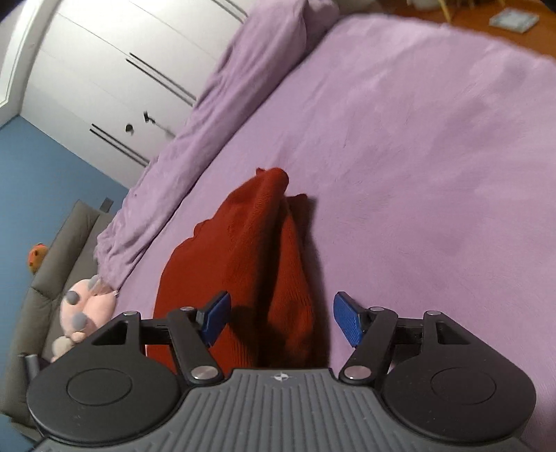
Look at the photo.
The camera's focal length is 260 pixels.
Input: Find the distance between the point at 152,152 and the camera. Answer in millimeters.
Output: 2132 mm.
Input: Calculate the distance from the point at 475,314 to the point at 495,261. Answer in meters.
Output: 0.028 m.
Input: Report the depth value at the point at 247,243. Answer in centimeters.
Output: 16.9 cm.
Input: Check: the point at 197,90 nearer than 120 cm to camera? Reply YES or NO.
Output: NO.
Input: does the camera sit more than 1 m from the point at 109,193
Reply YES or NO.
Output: YES.
